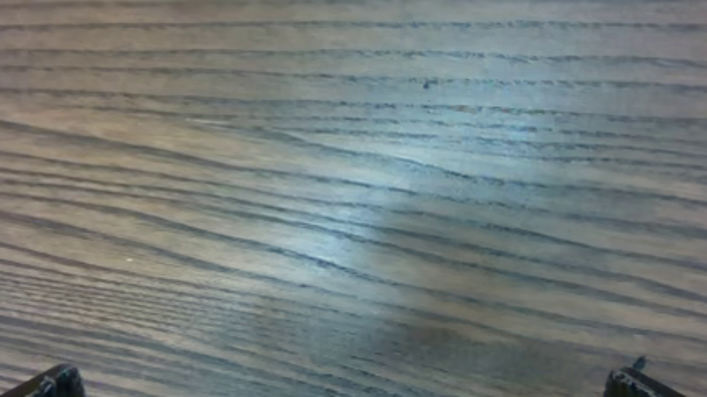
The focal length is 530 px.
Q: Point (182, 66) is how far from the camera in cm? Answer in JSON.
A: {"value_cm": 17.3}
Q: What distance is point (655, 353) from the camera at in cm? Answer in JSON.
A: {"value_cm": 15.1}
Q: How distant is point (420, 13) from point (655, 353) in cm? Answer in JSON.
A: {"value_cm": 12.1}
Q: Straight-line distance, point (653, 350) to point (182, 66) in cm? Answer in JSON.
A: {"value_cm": 16.7}
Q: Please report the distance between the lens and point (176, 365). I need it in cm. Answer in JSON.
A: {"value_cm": 16.8}
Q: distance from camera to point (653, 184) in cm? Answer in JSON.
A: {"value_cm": 15.4}
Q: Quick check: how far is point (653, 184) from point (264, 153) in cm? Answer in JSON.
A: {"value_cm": 11.6}
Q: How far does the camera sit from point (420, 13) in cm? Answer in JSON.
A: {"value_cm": 16.5}
